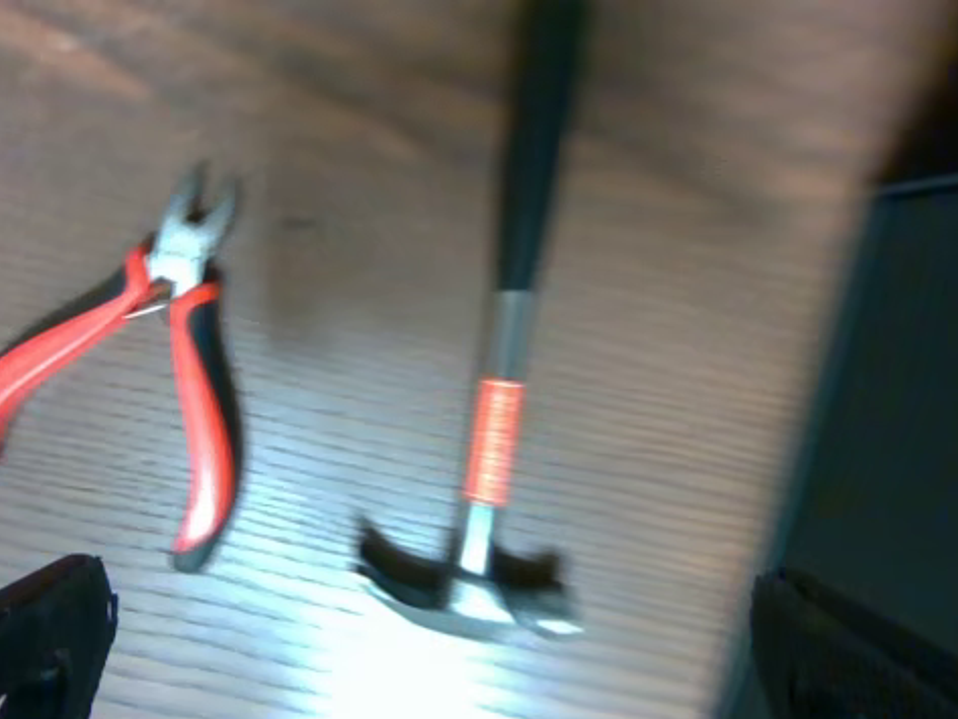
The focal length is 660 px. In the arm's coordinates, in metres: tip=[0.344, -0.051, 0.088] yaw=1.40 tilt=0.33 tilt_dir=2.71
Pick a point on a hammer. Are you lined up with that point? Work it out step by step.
Hammer: pixel (476, 594)
Going straight down, the gripper lands at: (401, 433)
Error right in the picture ≈ 0.022 m
Error up in the picture ≈ -0.046 m
Picture right, in the arm's axes = (cos(yaw), sin(yaw)) = (cos(1.40), sin(1.40)) = (0.170, 0.985)
Picture up, in the arm's axes = (-sin(yaw), cos(yaw)) = (-0.985, 0.170)
Move = error right * picture right + error up * picture up = 0.022 * (0.170, 0.985) + (-0.046) * (-0.985, 0.170) = (0.049, 0.014) m
New position = tip + move = (0.344, -0.051) + (0.049, 0.014) = (0.393, -0.037) m
Distance to move = sqrt(0.049^2 + 0.014^2) = 0.051 m
Lined up (within 0.02 m)? 0.051 >= 0.02, so no
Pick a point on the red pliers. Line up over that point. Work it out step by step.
Red pliers: pixel (171, 276)
Going straight down, the gripper lands at: (401, 433)
Error right in the picture ≈ -0.061 m
Error up in the picture ≈ 0.045 m
Picture right, in the arm's axes = (cos(yaw), sin(yaw)) = (cos(1.40), sin(1.40)) = (0.170, 0.985)
Picture up, in the arm's axes = (-sin(yaw), cos(yaw)) = (-0.985, 0.170)
Move = error right * picture right + error up * picture up = -0.061 * (0.170, 0.985) + 0.045 * (-0.985, 0.170) = (-0.055, -0.052) m
New position = tip + move = (0.344, -0.051) + (-0.055, -0.052) = (0.289, -0.103) m
Distance to move = sqrt((-0.055)^2 + (-0.052)^2) = 0.076 m
Lined up before moving (within 0.02 m)? 0.076 >= 0.02, so no
